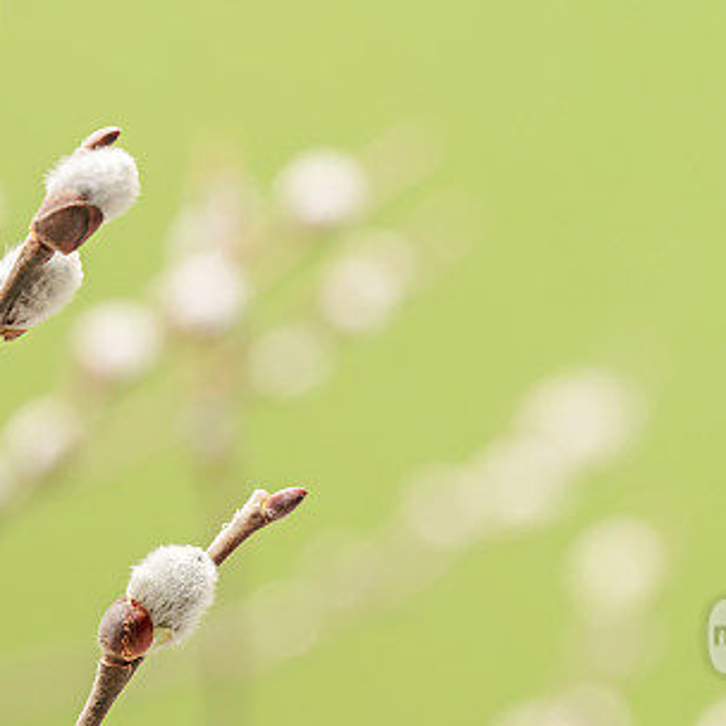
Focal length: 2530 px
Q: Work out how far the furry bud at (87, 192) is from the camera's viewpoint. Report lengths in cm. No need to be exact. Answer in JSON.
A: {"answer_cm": 37}
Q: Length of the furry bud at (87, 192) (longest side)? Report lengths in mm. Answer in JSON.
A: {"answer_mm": 20}
